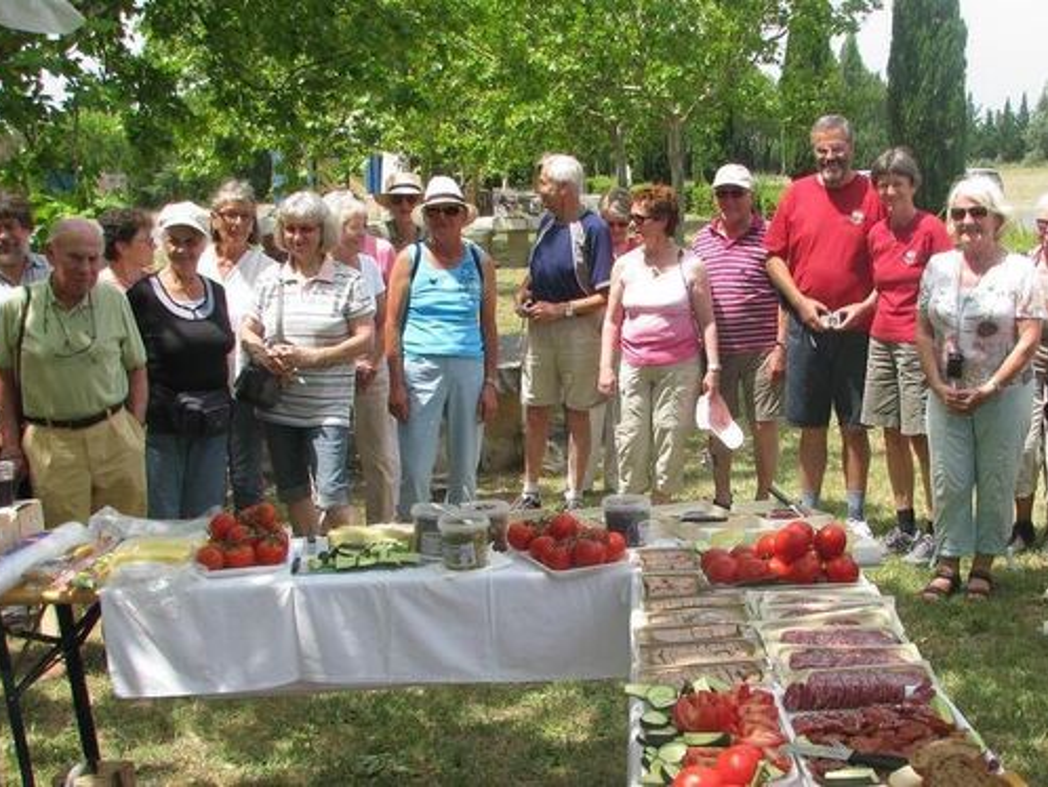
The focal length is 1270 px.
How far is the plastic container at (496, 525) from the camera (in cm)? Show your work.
Opposite edges: (472, 501), (505, 550)
Physical size: about 17.4 cm
Size in pixels = sqrt((505 - 472)^2 + (550 - 501)^2) = 59 px
Distance = focal length * physical size / size in pixels = 1270 * 17.4 / 59 = 374.5 cm
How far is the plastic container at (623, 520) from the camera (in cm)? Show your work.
Opposite edges: (629, 494), (629, 546)
Physical size: about 15.7 cm
Size in pixels = 546 - 494 = 52 px
Distance = focal length * physical size / size in pixels = 1270 * 15.7 / 52 = 383.4 cm
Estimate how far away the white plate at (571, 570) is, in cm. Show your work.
Opposite edges: (509, 554), (634, 557)
Physical size: about 34.2 cm
Size in pixels = sqrt((634 - 509)^2 + (557 - 554)^2) = 125 px
Distance = focal length * physical size / size in pixels = 1270 * 34.2 / 125 = 347.5 cm
